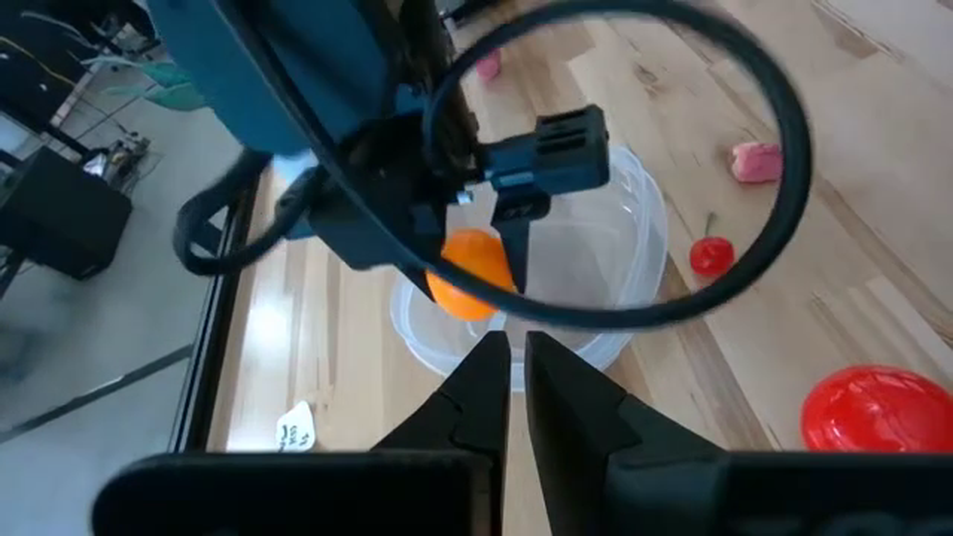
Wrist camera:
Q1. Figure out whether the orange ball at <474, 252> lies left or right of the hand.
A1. left

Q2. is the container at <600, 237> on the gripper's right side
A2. yes

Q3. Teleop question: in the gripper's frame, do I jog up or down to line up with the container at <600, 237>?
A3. down

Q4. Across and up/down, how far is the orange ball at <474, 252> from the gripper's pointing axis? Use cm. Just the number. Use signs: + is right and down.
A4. [-1.4, 2.3]

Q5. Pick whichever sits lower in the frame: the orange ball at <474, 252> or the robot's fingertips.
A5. the robot's fingertips

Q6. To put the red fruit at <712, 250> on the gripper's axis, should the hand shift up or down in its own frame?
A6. down

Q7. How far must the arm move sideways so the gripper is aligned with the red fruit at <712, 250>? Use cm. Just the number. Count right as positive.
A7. 12.1

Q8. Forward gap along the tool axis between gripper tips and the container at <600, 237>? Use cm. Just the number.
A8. 22.1

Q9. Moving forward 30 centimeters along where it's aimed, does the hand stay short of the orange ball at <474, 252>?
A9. no

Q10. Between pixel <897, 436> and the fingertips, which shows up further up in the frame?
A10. the fingertips

